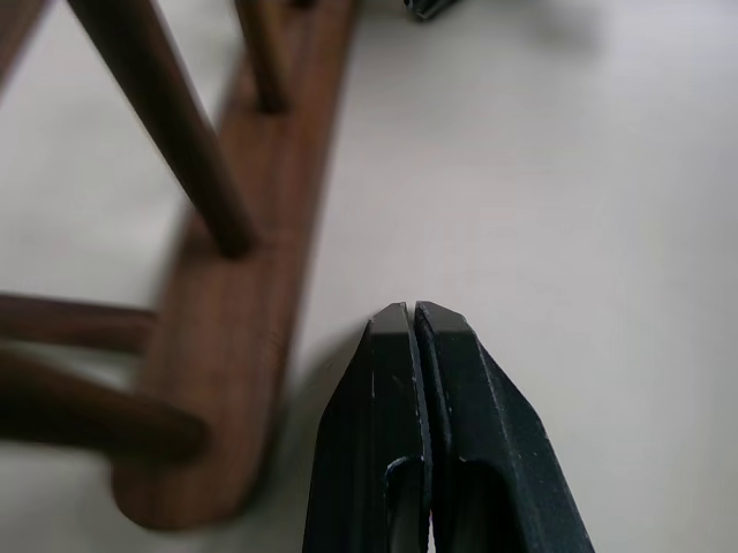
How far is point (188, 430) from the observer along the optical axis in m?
0.08

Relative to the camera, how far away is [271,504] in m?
0.08

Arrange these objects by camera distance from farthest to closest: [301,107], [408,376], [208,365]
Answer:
[301,107], [208,365], [408,376]

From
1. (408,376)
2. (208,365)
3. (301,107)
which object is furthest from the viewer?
(301,107)

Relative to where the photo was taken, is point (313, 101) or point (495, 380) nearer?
point (495, 380)

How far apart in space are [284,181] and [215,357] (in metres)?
0.05

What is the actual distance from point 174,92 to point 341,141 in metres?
0.07

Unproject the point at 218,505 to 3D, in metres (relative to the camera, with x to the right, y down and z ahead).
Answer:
(-0.026, 0.039, 0.079)

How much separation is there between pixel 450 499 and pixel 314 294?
0.06 m

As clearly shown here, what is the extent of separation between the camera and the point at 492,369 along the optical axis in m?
0.07

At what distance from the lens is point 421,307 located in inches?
3.62

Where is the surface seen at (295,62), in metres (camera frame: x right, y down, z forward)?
(-0.021, -0.063, 0.131)

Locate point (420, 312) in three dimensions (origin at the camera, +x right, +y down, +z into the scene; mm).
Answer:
(10, 7, 90)

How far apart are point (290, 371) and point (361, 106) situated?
0.08 m

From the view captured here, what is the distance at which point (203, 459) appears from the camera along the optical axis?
81mm

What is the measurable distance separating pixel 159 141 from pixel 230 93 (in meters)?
0.06

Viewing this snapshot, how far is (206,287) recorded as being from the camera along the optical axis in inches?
3.85

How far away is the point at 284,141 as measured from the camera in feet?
0.39

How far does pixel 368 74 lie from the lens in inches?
5.53

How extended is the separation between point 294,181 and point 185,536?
79 millimetres

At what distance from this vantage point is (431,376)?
0.225 ft

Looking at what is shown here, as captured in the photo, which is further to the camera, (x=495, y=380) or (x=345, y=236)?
(x=345, y=236)

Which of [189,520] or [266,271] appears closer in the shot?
[189,520]
